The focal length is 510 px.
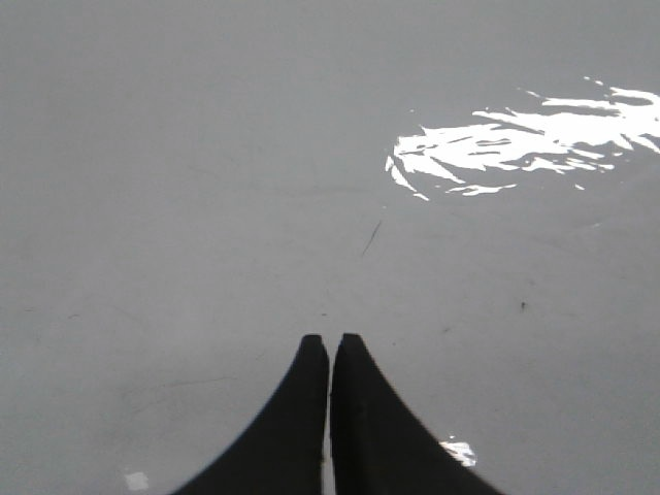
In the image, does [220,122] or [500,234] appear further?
[220,122]

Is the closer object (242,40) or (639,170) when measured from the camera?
(639,170)

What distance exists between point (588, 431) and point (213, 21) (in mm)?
248

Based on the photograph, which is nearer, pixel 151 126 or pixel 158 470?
pixel 158 470

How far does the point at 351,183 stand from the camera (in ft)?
0.740

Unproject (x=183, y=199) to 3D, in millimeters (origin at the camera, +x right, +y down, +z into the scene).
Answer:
(-67, -13, 233)

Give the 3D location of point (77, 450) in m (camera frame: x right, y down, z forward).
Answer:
(-0.101, 0.089, 0.205)

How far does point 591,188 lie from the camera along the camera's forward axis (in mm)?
210

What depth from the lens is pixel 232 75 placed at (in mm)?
252

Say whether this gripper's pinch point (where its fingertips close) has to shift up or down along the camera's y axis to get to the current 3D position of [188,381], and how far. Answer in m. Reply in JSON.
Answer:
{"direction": "down", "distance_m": 0.030}

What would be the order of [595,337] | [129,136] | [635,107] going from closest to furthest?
[595,337], [635,107], [129,136]

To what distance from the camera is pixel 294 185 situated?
0.229 metres

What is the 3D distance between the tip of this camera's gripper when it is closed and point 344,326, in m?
0.091

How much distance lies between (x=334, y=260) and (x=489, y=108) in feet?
0.318

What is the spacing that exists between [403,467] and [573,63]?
217 mm

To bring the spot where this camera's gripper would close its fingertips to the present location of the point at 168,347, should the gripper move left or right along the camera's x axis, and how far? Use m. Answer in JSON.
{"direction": "left", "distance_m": 0.067}

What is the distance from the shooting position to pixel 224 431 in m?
0.201

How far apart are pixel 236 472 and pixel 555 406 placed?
15.8 cm

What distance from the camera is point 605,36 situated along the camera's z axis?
9.15 inches

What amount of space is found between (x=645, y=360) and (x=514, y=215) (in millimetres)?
70

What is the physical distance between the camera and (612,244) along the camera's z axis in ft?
0.662

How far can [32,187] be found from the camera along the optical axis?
0.801 ft

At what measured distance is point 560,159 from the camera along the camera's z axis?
0.216 metres

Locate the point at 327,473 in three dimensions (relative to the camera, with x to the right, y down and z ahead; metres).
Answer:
(-0.001, 0.049, 0.102)

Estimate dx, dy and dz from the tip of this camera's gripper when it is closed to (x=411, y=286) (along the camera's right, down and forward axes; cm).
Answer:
(3.4, -0.9, 9.2)

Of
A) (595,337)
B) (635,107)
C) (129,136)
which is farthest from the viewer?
(129,136)

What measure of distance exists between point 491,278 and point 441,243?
2.4cm
